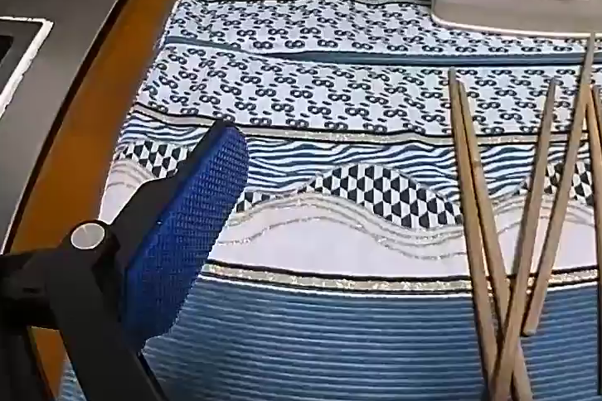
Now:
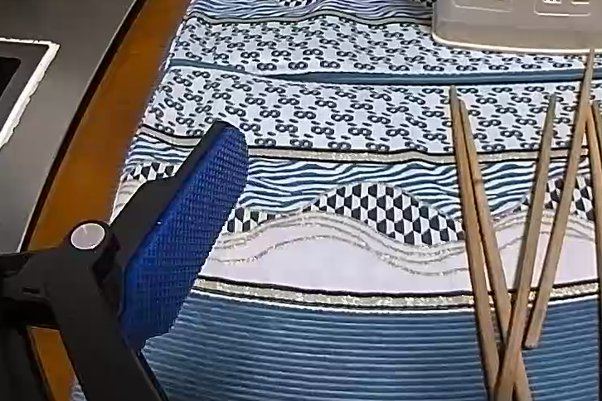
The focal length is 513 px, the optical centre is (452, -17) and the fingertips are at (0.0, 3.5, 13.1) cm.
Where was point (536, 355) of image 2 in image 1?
[535, 342]
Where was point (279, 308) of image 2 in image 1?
[273, 292]
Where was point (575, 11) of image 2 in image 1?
out of view
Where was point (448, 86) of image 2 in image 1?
[446, 67]
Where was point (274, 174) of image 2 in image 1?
[269, 154]
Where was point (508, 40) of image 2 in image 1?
[509, 22]
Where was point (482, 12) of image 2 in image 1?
out of view
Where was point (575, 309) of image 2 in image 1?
[575, 296]
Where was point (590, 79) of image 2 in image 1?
[591, 64]
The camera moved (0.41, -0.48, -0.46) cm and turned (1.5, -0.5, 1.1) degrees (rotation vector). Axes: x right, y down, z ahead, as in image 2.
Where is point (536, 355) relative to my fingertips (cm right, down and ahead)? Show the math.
Match in image 1: (535, 342)
Lens distortion: large, but it has little effect on this depth
Without the rotation = (535, 342) rotated by (-1.5, 0.5, -1.1) degrees = (548, 361)
Shift in x = 548 − 536 = 12 px
Pixels from centre = 548 − 452 = 96 px
Depth = (focal length × move right − pixels from centre × move ahead) ÷ shift = (513 × 0.41 − 96 × (-0.46)) ÷ 12 = (210.33 − (-44.16)) ÷ 12 = 254.49 ÷ 12 = 21.2 cm
Right of the camera ≈ 4.4 cm
Down from the camera ≈ 19.4 cm
From the fingertips = (right, down, depth) − fingertips = (4.4, 19.4, 21.2) − (0.0, 3.5, 13.1) = (4.4, 15.9, 8.1) cm
Between the fingers? no
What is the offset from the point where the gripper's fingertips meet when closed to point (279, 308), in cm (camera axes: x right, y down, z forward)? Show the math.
Match in image 1: (273, 292)
Lens distortion: too large to triangulate
Depth by eye ≈ 21.8 cm
Right of the camera ≈ -9.1 cm
Down from the camera ≈ 17.1 cm
From the fingertips = (right, down, depth) − fingertips = (-9.1, 17.1, 21.8) − (0.0, 3.5, 13.1) = (-9.1, 13.6, 8.7) cm
Between the fingers? no
